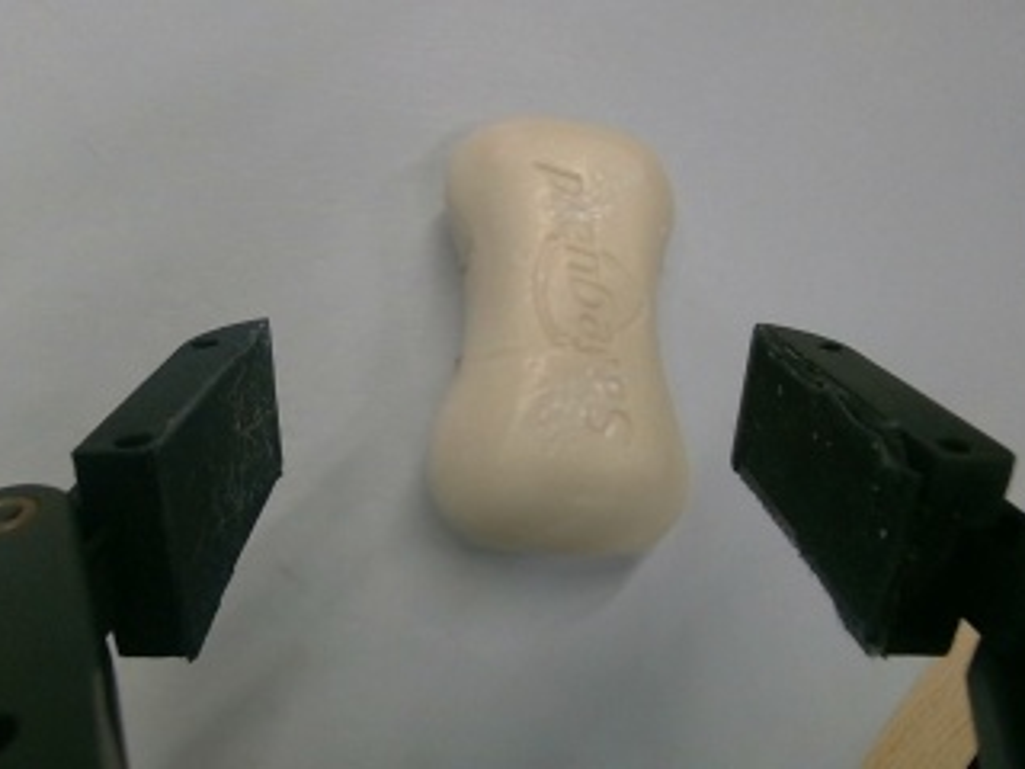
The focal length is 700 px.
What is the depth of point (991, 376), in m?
0.18
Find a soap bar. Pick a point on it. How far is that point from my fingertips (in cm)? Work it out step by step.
Where the fingertips would meet: pixel (495, 354), depth ≈ 10.8 cm
Soap bar: pixel (555, 469), depth ≈ 12.3 cm
Forward = object depth − fingertip depth = 12.3 − 10.8 = 1.5 cm
Right of the fingertips ≈ 1.1 cm
Down from the fingertips ≈ 2.0 cm
Distance = √(forward² + right² + down²) = √(1.5² + 1.1² + 2.0²) = 2.7 cm
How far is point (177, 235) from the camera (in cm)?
15.6
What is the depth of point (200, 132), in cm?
16.4
